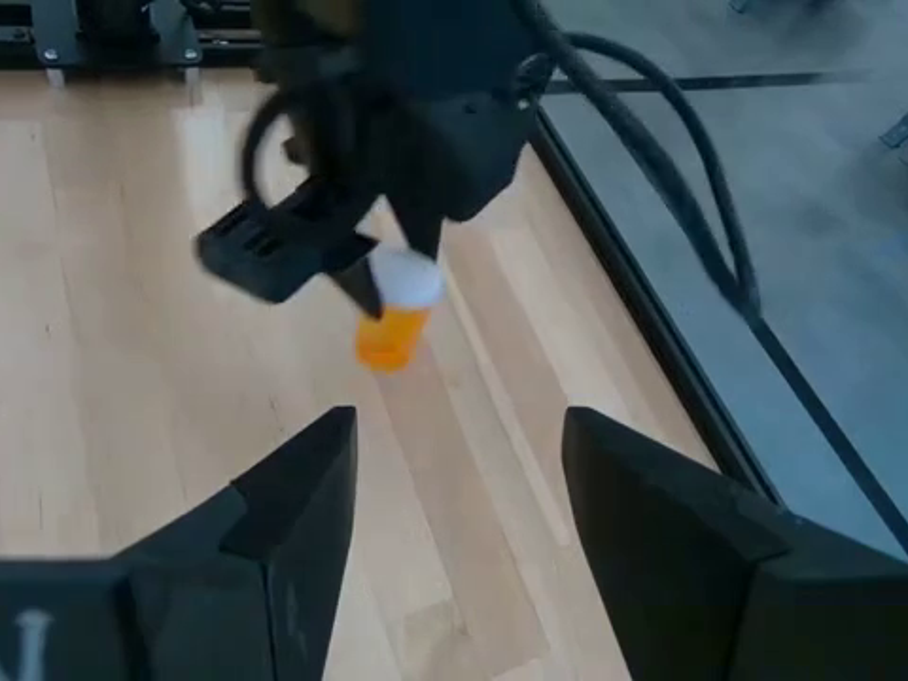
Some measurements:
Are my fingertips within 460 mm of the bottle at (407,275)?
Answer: yes
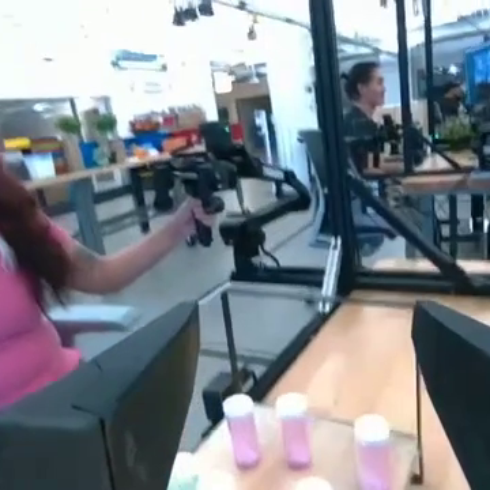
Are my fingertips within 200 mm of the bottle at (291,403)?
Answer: no
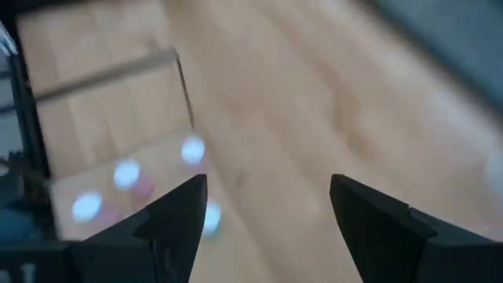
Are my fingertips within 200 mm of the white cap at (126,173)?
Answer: no
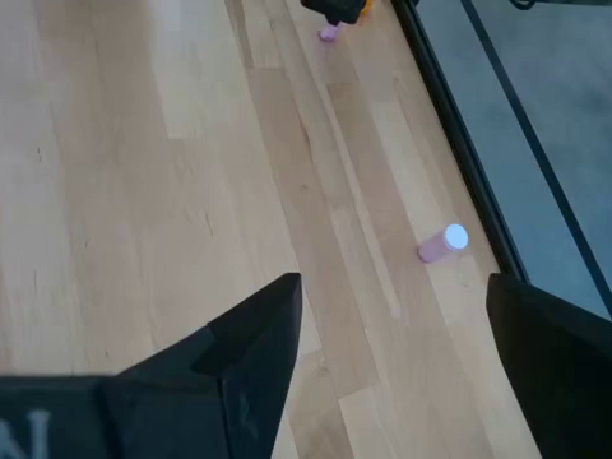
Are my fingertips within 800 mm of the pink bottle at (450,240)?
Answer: yes
